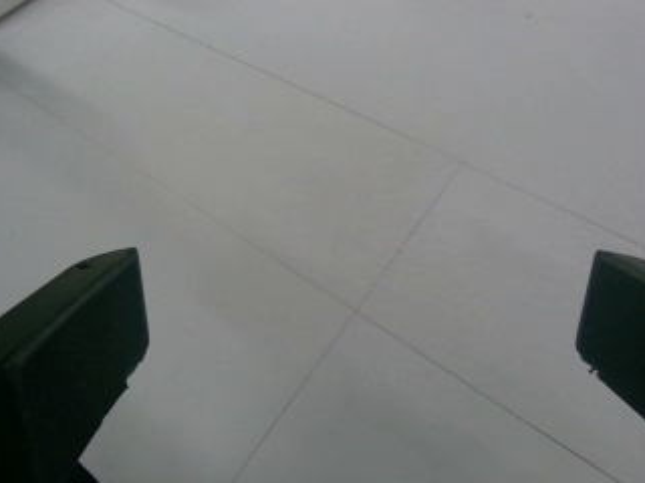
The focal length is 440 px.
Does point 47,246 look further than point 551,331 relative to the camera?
Yes

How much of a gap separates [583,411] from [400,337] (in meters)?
0.070

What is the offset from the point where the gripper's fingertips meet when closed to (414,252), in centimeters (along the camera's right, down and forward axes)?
(3.3, -0.1, 8.3)

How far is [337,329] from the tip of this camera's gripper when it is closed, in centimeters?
7.6

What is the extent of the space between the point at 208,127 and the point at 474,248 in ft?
0.503

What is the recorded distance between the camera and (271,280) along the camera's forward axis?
0.640ft

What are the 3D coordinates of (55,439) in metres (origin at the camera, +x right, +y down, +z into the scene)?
(-0.038, 0.028, 0.061)

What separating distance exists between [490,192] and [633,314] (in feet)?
0.443

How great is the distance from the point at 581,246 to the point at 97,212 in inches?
9.01

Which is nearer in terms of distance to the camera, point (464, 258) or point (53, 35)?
point (464, 258)

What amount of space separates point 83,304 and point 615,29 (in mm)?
304

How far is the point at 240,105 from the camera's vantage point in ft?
0.812

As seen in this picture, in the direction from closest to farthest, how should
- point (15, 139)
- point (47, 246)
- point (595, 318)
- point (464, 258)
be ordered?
point (595, 318) < point (464, 258) < point (47, 246) < point (15, 139)

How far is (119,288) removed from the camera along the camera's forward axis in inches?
3.15

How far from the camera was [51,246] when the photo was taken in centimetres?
21.4

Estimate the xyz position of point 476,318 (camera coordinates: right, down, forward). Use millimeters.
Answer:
(63, 32, 178)

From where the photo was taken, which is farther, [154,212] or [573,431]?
[154,212]

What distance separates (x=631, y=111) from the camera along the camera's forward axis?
8.69 inches

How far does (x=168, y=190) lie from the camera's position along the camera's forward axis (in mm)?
224

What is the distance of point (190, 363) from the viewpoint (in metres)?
0.181

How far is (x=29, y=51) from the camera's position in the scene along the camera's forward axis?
0.942 ft

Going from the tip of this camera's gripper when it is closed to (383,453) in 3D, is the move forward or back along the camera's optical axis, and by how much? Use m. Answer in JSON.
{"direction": "forward", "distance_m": 0.046}

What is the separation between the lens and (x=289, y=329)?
18.4 cm

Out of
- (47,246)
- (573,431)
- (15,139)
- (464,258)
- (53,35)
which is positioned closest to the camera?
(573,431)

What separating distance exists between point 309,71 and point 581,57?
15.2 centimetres

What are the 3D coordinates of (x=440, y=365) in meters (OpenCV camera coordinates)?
(0.046, 0.048, 0.171)

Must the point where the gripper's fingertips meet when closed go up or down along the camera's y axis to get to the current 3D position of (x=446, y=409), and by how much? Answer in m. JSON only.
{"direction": "down", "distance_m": 0.056}
